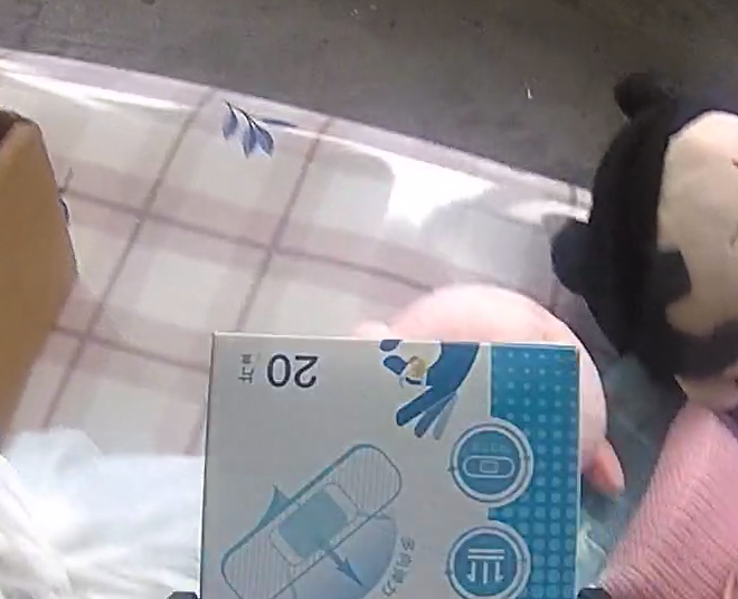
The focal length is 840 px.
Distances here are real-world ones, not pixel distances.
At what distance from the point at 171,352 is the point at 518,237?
193mm

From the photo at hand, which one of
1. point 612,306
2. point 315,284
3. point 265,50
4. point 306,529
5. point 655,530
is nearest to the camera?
point 306,529

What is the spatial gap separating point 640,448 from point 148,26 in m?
0.995

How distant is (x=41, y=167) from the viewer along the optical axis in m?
0.330

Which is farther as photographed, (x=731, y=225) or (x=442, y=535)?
(x=731, y=225)

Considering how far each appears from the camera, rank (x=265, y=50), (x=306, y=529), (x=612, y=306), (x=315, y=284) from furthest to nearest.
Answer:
1. (x=265, y=50)
2. (x=315, y=284)
3. (x=612, y=306)
4. (x=306, y=529)

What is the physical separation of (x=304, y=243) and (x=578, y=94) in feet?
2.870

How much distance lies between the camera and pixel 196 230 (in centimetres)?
43.1

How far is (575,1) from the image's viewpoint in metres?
1.312

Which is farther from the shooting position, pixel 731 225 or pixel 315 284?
pixel 315 284

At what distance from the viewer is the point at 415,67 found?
45.68 inches

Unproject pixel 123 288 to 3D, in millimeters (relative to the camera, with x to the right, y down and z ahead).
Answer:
(-124, -7, 413)

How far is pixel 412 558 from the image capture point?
124 mm

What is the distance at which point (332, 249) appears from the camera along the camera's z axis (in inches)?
17.00

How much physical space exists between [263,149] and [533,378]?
1.151 ft

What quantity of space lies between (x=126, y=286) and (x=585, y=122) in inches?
35.29

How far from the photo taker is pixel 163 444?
37.1cm

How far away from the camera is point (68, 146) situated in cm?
45.1

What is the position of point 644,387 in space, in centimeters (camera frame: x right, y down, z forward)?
(13.1, 4.0, 38.3)

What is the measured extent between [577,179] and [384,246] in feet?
2.360

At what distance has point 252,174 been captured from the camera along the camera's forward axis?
0.450 metres

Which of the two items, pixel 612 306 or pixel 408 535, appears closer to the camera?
pixel 408 535

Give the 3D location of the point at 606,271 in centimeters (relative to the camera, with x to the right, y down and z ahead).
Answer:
(10.8, -1.4, 37.2)
